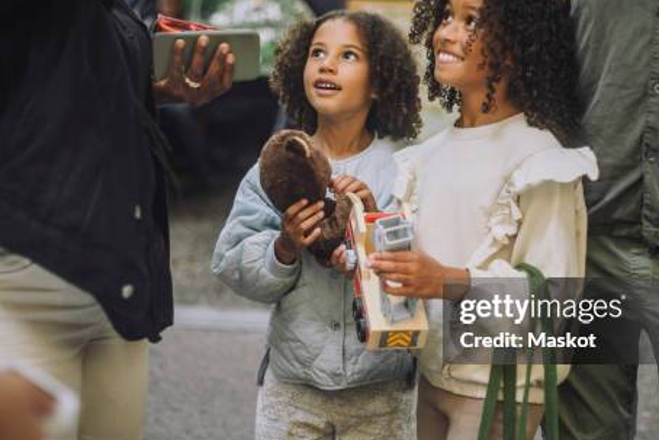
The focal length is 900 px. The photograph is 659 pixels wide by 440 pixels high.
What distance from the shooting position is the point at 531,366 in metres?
1.28

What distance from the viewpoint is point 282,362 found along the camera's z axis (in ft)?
5.00

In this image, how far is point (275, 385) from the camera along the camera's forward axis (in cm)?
155

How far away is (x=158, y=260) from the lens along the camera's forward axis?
4.10 ft

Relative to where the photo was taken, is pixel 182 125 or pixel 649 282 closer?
pixel 649 282

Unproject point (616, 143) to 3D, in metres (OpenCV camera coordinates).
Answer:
(0.43, -0.12, 1.33)

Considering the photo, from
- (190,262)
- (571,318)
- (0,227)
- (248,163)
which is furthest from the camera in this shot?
(190,262)

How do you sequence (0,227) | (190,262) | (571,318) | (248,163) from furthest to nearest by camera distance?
1. (190,262)
2. (248,163)
3. (571,318)
4. (0,227)

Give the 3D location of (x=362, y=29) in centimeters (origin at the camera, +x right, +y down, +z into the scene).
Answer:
(6, -32, 152)

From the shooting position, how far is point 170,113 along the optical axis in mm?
2952

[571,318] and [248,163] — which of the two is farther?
[248,163]

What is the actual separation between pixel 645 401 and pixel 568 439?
175 mm

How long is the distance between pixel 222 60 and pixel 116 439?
0.60 metres

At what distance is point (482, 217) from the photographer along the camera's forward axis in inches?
51.6

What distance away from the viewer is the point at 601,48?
133 centimetres

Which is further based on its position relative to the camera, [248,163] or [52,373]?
[248,163]

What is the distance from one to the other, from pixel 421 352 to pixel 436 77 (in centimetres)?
43

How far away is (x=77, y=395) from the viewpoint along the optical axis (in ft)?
4.06

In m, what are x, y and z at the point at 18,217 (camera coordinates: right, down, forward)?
(-0.37, 0.00, 1.08)

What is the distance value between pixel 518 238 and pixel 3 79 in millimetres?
720

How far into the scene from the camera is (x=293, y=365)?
59.2 inches

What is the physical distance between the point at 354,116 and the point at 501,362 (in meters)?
0.48

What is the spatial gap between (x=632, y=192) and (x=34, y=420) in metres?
0.91
